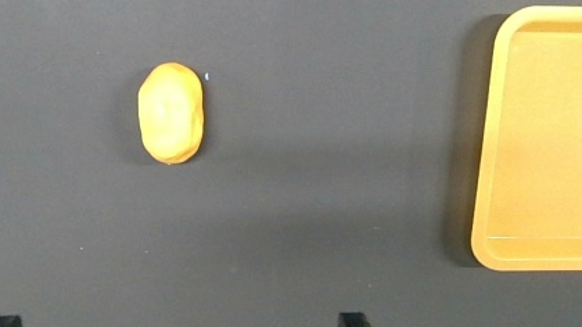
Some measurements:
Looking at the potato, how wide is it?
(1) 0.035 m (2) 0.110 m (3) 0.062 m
3
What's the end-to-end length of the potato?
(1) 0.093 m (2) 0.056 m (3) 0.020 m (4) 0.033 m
1
